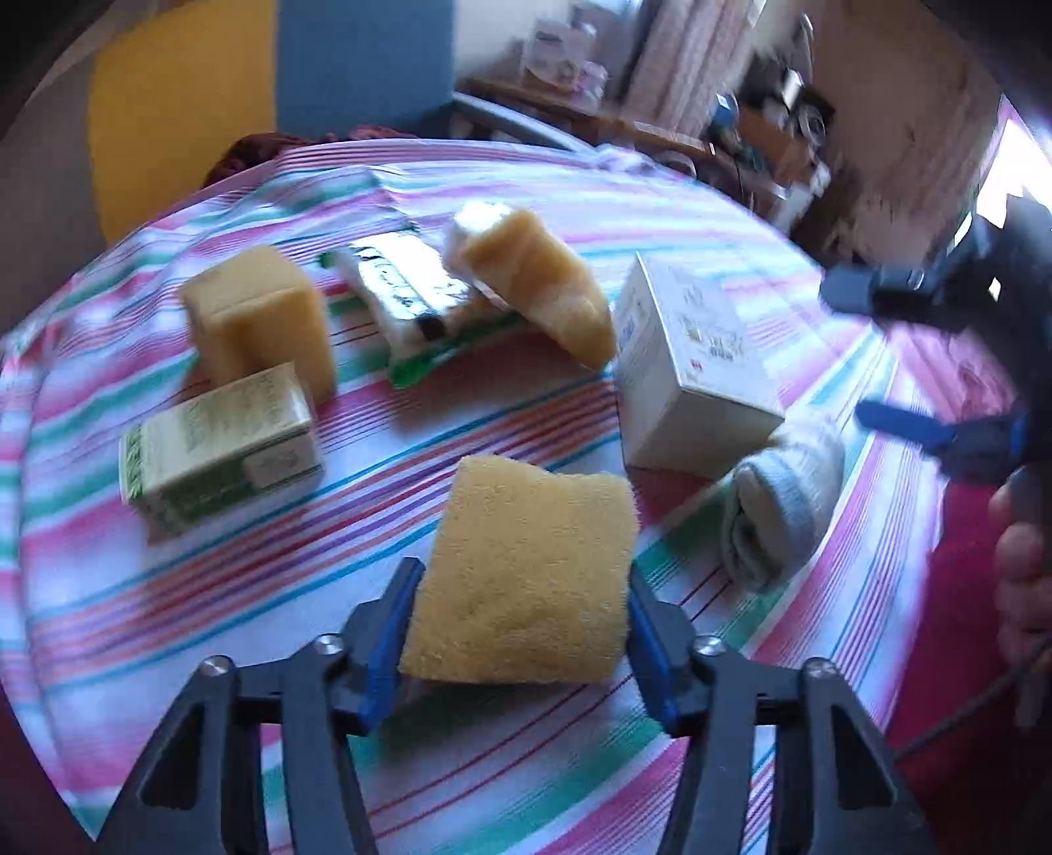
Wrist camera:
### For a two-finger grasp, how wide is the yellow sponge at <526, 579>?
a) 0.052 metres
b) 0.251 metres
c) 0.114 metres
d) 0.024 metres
a

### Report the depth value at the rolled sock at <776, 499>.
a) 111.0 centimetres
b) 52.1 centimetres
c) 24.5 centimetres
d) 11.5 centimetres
d

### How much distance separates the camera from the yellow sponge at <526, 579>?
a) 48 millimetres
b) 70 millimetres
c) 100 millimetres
c

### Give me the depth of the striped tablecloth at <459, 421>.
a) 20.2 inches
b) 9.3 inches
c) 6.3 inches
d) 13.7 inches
c

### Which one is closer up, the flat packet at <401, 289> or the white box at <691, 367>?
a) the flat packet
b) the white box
b

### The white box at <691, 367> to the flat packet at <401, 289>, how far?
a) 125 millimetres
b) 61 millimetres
a

